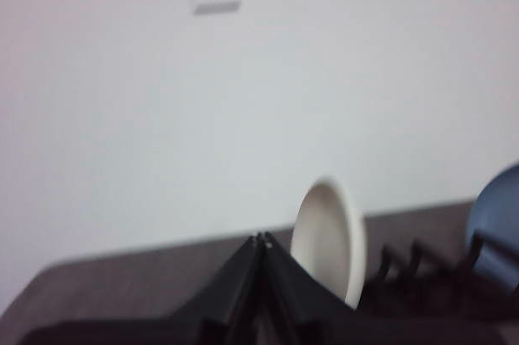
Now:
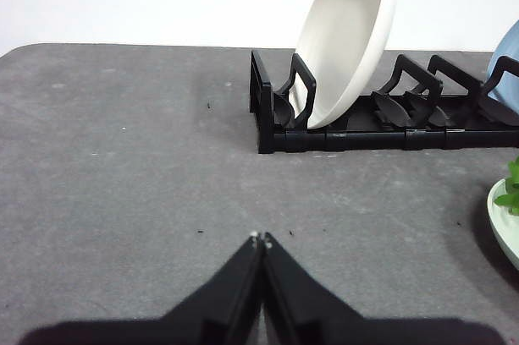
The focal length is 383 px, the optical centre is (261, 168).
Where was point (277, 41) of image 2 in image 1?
[274, 219]
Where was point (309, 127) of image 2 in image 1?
hidden
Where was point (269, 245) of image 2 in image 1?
on the gripper
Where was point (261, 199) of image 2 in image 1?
out of view
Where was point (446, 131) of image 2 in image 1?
hidden
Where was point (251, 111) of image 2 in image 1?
hidden
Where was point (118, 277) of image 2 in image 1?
out of view
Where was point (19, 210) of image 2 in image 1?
out of view
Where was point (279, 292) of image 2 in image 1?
on the gripper
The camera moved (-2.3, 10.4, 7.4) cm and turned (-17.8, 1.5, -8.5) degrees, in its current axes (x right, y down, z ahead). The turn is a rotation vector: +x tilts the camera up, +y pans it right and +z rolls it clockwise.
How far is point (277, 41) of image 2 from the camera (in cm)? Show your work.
Match in image 1: (274, 219)
Lens distortion: small
Without the rotation = (274, 219) rotated by (17.8, -1.5, 8.5) degrees = (265, 100)
Disparity in y = 100 − 41 = 59 px
Pixels from centre = 100 − 168 = -68 px
Depth = (focal length × move down − pixels from centre × move ahead) ÷ disparity = (383 × 10.4 − (-68) × 7.4) ÷ 59 = (3983.2 − (-503.2)) ÷ 59 = 4486.4 ÷ 59 = 76.0 cm
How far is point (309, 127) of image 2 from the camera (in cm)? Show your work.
Match in image 1: hidden, so can't triangulate
Depth ≈ 42.2 cm
